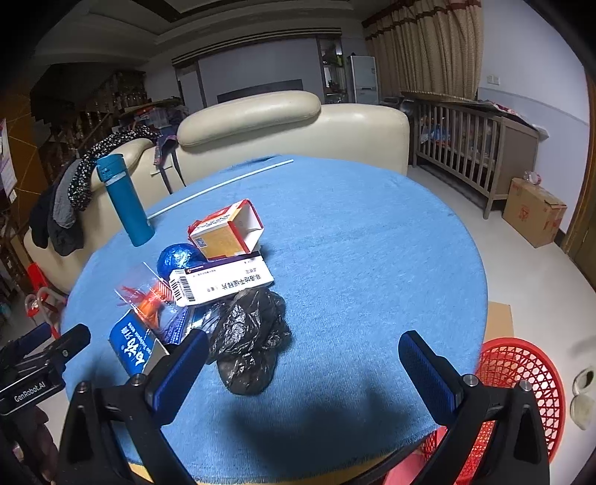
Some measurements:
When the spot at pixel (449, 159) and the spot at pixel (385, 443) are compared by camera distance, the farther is the spot at pixel (449, 159).
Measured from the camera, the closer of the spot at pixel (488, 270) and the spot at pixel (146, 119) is the spot at pixel (488, 270).
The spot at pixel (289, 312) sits 10.0 inches from the camera.
